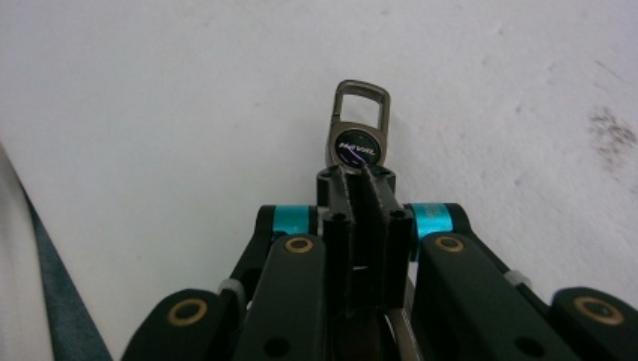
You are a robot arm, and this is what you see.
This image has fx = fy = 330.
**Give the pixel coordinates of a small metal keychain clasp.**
(360, 131)

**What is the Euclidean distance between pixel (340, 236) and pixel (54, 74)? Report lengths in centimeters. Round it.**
19cm.

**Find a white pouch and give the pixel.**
This image doesn't seem to have a white pouch in it.

